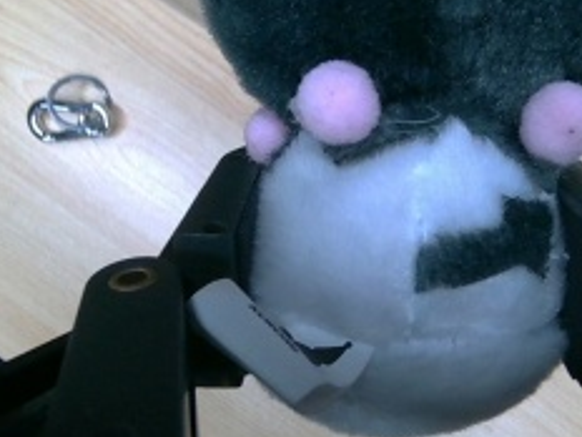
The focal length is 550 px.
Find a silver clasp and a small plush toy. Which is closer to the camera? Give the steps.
Silver clasp: at (71, 106), depth ≈ 28.8 cm
Small plush toy: at (422, 91), depth ≈ 7.2 cm
Depths: 7.2 < 28.8
Closer: small plush toy
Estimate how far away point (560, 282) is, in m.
0.082
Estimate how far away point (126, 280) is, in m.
0.072
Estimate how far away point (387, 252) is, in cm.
7.2
